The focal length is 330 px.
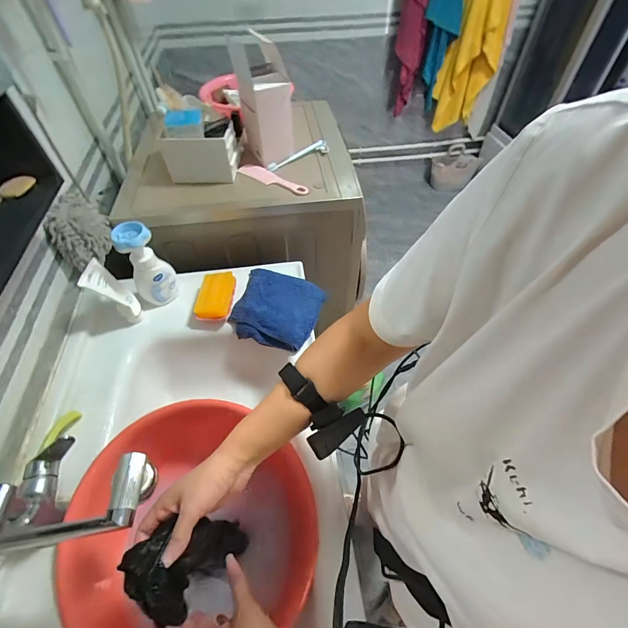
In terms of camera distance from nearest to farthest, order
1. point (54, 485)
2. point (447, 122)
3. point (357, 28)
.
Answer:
1. point (54, 485)
2. point (357, 28)
3. point (447, 122)

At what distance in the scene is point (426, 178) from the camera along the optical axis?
7.829 ft

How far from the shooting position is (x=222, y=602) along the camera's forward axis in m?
0.495

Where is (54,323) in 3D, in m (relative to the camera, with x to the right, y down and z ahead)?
(-0.500, 0.018, 0.644)

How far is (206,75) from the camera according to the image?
1.638m

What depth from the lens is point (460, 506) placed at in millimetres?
286

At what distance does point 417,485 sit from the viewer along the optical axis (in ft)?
1.193

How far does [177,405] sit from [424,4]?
1.991m

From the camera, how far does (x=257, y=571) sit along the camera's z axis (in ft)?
1.711

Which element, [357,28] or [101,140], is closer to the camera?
[101,140]

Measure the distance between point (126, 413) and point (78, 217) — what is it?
1.347 ft

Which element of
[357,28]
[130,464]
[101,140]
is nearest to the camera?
[130,464]

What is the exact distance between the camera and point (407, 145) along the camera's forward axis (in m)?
2.232

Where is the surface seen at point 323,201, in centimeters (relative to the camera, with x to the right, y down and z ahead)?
(2.3, -27.6, 81.9)

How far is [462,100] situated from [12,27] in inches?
84.28

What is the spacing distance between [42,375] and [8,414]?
9.1cm

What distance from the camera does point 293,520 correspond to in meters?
0.596

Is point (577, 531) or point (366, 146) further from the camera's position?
point (366, 146)

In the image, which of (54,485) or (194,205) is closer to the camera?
(54,485)

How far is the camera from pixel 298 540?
22.44 inches

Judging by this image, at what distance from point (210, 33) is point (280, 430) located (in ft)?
5.316

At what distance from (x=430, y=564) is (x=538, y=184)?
339mm

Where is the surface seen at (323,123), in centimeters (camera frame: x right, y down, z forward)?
(3.1, -63.8, 111.8)
